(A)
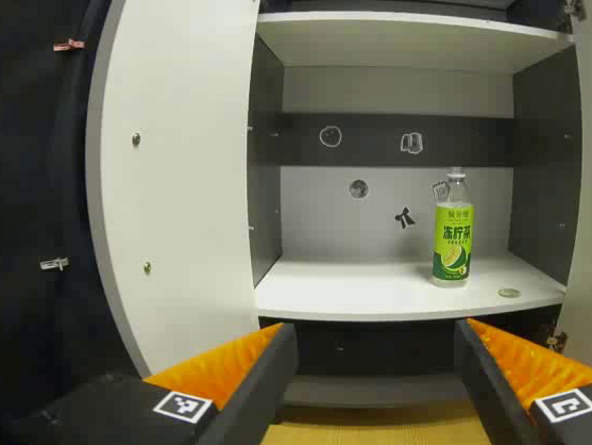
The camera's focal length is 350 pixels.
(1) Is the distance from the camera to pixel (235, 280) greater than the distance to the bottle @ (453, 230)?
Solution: No.
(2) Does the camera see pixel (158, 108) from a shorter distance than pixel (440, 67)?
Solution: Yes.
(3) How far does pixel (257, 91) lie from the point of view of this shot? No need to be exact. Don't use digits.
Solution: Forty-nine centimetres.
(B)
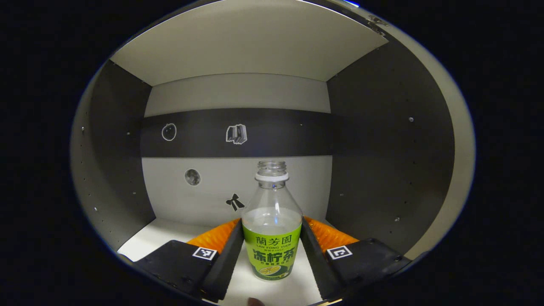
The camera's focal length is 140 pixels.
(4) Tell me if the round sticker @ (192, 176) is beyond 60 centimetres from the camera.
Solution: No.
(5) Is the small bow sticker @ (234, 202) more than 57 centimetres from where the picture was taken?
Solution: No.
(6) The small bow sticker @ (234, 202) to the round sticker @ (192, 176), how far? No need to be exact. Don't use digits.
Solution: Eleven centimetres.
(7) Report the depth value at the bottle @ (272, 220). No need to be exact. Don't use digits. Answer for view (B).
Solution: Ten centimetres.
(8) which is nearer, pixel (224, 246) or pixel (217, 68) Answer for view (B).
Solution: Pixel (224, 246).
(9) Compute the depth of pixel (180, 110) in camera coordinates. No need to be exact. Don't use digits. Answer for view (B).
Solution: Twenty-five centimetres.
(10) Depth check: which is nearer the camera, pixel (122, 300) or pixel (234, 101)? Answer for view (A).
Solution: Pixel (122, 300).
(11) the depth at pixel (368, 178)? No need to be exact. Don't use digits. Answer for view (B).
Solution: Nineteen centimetres.
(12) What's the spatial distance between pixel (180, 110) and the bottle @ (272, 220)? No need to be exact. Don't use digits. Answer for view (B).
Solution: Thirty-one centimetres.
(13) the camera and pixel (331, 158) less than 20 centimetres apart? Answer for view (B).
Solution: No.
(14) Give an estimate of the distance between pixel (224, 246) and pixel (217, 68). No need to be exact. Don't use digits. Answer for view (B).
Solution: Thirty-six centimetres.
